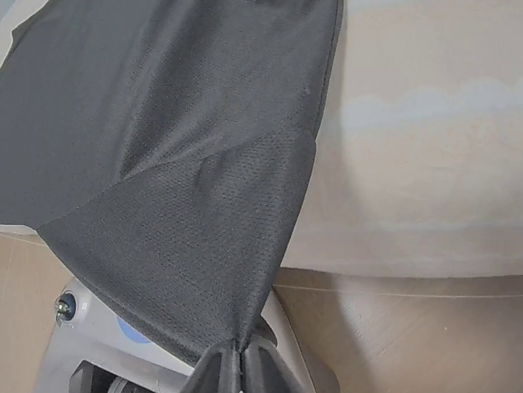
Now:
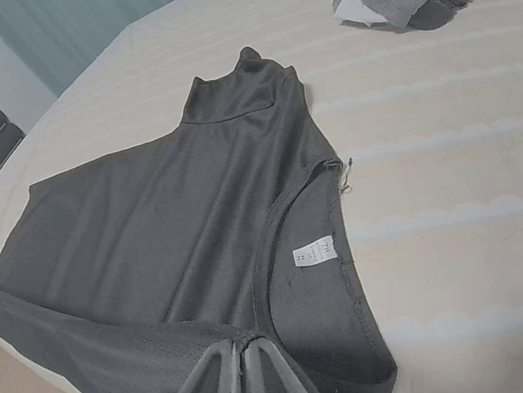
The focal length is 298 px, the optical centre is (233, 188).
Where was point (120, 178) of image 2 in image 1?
[86, 3]
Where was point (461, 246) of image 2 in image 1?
out of view
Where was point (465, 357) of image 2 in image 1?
[418, 11]
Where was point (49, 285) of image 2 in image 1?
[20, 107]
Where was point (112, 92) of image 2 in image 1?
out of view
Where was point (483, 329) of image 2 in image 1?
out of view
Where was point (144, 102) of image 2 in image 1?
out of view
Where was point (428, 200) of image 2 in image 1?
out of view
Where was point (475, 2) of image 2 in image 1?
out of view
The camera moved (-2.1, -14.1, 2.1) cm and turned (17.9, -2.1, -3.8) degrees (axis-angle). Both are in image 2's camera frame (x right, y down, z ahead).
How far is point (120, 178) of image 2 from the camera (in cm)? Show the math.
Same point in image 1: (86, 3)
Lens distortion: too large to triangulate
Estimated depth ~ 41.5 cm
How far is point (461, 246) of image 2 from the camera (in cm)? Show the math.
Same point in image 1: out of view, so can't triangulate
Estimated depth ~ 16.8 cm
